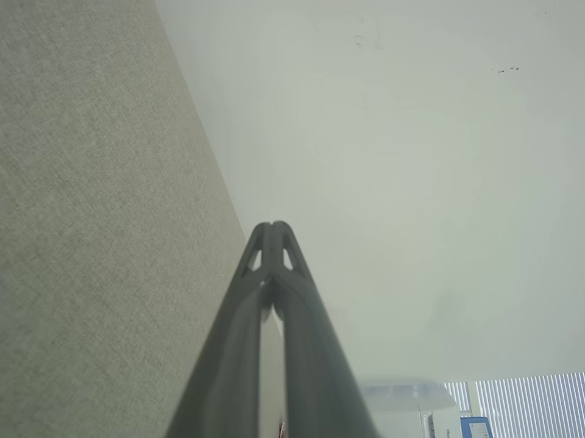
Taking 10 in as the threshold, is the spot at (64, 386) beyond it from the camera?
no
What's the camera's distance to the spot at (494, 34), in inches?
around 19.5 in
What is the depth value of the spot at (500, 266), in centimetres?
around 81.0 cm
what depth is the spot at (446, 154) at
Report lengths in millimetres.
around 628 mm
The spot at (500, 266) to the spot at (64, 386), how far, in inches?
around 37.1 in
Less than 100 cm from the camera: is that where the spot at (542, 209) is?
yes
